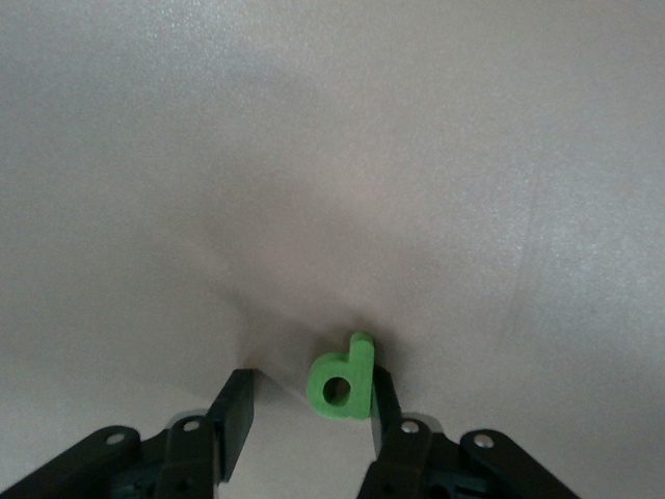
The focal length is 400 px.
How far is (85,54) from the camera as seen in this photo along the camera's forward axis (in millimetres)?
135

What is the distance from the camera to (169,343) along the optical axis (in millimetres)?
156

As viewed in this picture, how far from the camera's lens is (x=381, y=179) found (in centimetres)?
13.9

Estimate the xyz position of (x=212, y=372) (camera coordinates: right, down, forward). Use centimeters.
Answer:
(-4.8, 4.7, 15.7)

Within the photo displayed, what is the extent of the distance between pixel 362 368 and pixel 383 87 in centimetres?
9.7

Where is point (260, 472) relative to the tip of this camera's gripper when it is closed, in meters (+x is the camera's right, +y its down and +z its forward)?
(-0.021, 0.028, 0.002)

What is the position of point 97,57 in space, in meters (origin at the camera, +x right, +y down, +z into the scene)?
(-0.081, -0.066, 0.135)

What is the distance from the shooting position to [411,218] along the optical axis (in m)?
0.141

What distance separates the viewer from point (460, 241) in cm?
14.2

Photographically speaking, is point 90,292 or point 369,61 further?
point 90,292

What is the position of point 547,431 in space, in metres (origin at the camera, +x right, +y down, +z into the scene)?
(0.082, 0.069, 0.155)

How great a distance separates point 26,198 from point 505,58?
175mm

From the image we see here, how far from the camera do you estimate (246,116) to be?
0.137m

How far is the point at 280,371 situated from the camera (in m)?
0.156

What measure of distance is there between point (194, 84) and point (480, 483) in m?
0.147

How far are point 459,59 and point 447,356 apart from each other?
10.4 centimetres

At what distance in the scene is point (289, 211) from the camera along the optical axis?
0.468ft

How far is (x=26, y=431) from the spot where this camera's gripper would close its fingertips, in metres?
0.120

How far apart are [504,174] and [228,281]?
0.105 m

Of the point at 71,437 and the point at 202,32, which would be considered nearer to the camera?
the point at 202,32

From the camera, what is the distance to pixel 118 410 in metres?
0.163

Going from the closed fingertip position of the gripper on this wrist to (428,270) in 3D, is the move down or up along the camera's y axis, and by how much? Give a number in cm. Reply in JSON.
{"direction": "up", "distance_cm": 5.6}

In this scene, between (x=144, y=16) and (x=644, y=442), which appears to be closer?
(x=144, y=16)

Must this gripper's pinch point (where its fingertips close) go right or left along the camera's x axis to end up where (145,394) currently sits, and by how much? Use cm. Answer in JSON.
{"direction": "left", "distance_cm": 6.6}

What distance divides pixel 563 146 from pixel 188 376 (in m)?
0.161
